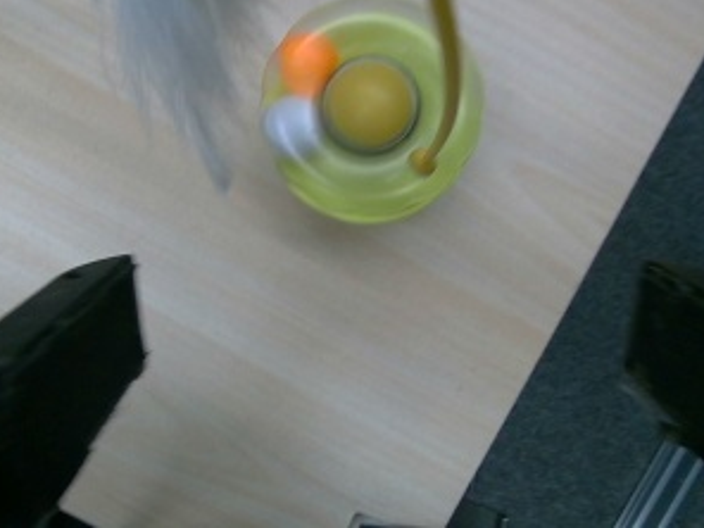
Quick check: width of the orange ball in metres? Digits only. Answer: 0.021
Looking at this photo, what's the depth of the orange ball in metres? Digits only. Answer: 0.194
